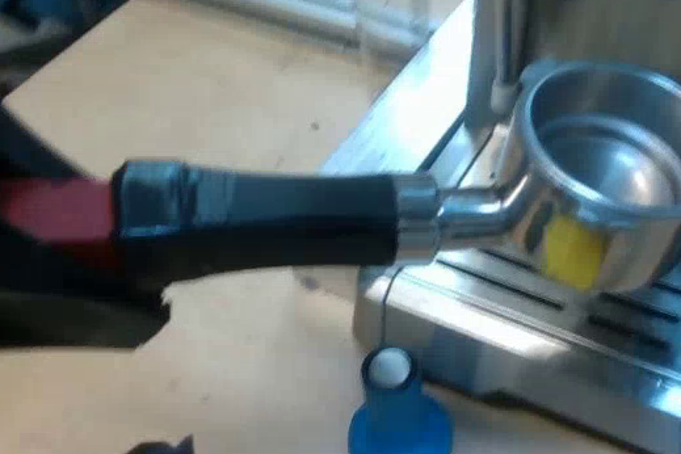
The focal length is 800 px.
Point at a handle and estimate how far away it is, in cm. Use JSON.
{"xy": [190, 222], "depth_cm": 20.0}
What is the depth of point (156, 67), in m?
0.592
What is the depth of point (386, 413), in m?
0.345
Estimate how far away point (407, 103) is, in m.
0.469
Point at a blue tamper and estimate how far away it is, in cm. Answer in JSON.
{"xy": [400, 429], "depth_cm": 35.6}
